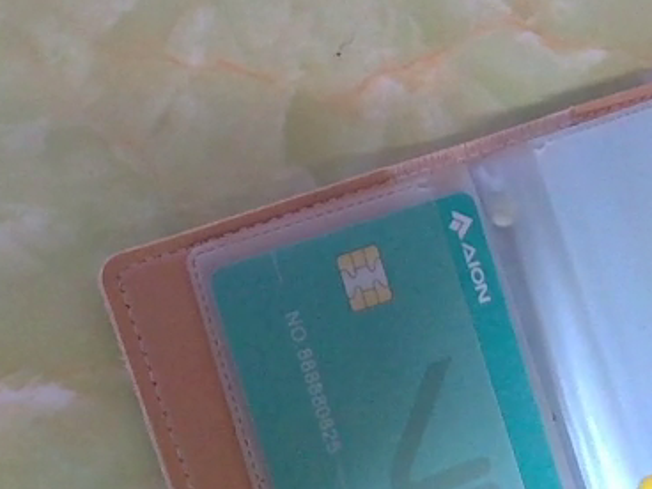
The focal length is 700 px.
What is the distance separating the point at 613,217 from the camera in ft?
0.497

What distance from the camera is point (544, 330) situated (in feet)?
0.468

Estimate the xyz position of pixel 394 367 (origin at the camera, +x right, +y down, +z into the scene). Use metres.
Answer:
(0.013, 0.023, 0.132)

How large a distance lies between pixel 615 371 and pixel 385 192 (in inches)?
2.42

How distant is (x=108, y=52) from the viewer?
0.132 meters

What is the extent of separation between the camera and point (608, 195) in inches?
5.98

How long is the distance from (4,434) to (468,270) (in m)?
0.092

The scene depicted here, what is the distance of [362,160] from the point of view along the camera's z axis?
143 millimetres

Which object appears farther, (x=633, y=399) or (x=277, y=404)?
(x=633, y=399)

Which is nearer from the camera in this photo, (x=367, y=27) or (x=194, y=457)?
(x=194, y=457)

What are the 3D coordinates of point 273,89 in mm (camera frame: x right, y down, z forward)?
(-11, -31, 140)

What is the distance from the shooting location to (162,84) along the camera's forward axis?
0.134 m

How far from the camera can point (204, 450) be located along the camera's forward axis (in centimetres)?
12.4

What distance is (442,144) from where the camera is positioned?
0.486 feet

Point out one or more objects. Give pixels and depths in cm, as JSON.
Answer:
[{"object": "card holder", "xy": [160, 408], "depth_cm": 12.4}, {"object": "teal VIP credit card", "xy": [417, 426], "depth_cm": 13.3}]

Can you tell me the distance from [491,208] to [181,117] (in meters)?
0.064

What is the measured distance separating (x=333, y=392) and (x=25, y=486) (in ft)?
0.193

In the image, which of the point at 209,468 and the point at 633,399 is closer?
the point at 209,468
